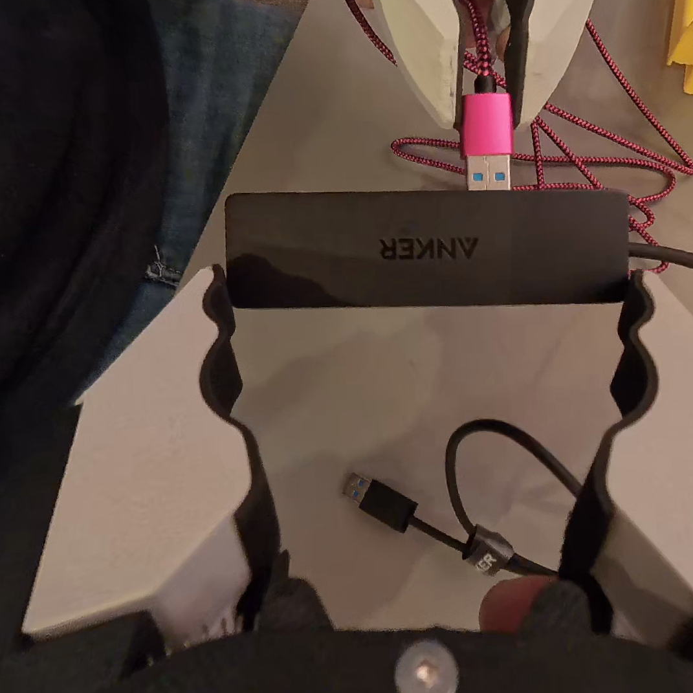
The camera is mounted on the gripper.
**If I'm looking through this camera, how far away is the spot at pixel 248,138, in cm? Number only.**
35.0

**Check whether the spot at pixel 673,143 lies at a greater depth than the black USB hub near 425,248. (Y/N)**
Y

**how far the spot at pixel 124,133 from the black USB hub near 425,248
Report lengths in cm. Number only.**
28.9

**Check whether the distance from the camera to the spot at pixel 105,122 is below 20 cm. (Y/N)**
N

